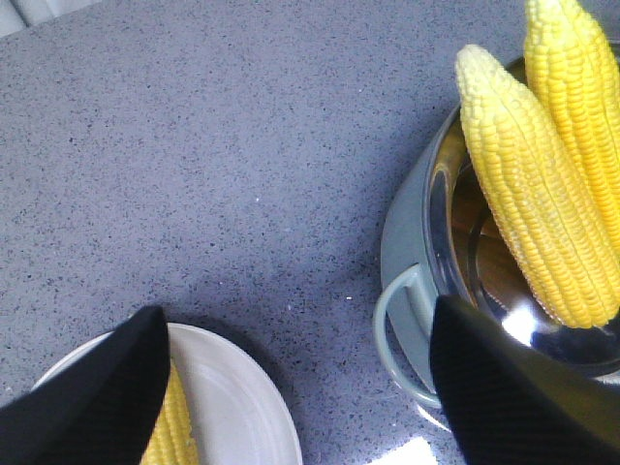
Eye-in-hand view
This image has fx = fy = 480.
**Question:** Counting everything to the gripper's right as seen by the camera, is the corn one of the things counted?
**Answer:** yes

**Question:** Suppose you stand behind the camera facing the same way. Which shoulder, left or right, is the corn farther from?
**Answer:** left

